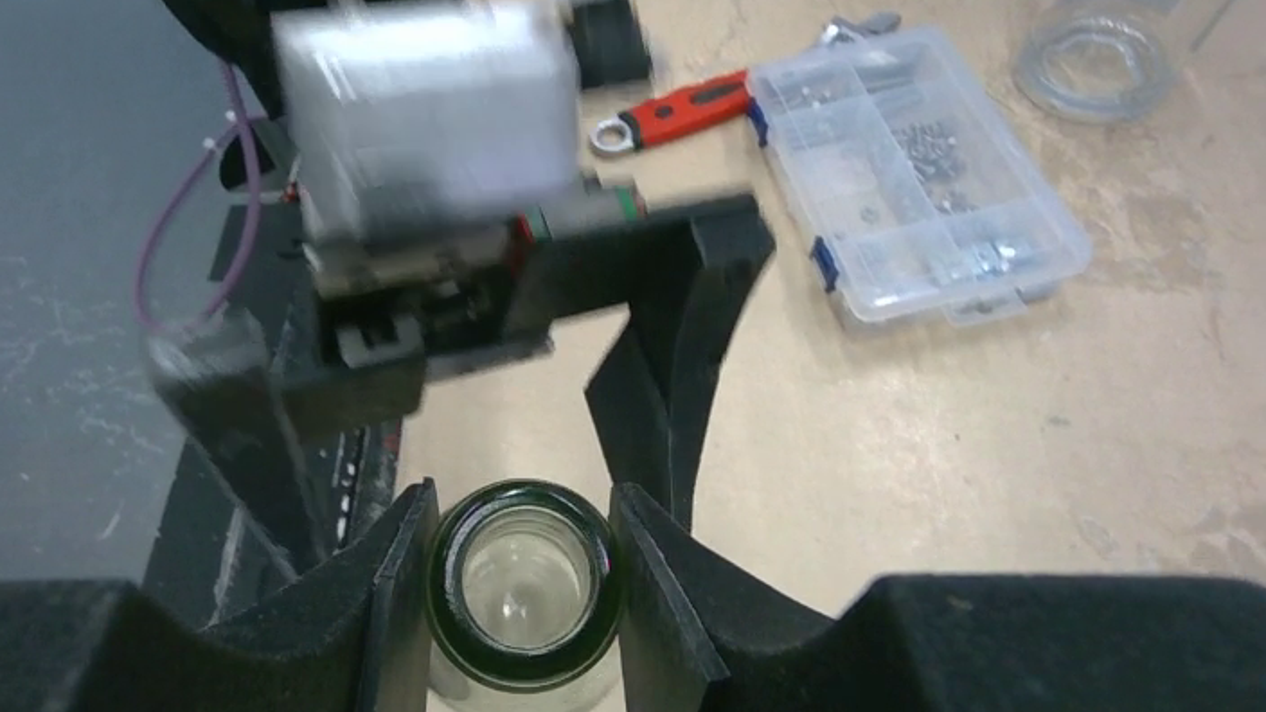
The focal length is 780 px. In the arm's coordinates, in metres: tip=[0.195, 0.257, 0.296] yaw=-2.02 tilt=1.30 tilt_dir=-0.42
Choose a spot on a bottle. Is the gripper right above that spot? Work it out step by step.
Bottle: at (522, 592)
Spot straight below the gripper: (597, 684)
Gap right in the image ~ 0.001 m
Gap up in the image ~ -0.021 m (measured parallel to the ground, though from here the point appears above the landing spot)
Image right, in the arm's axes = (cos(yaw), sin(yaw)) = (cos(-2.02), sin(-2.02)) = (-0.434, -0.901)
Image up, in the arm's axes = (-sin(yaw), cos(yaw)) = (0.901, -0.434)
Move = gap right * image right + gap up * image up = 0.001 * (-0.434, -0.901) + (-0.021) * (0.901, -0.434) = (-0.019, 0.008) m
Target = tip + move = (0.195, 0.257) + (-0.019, 0.008) = (0.176, 0.265) m
Distance to move = sqrt((-0.019)**2 + 0.008**2) = 0.021 m
Lined up (within 0.02 m)? 0.021 >= 0.02, so no
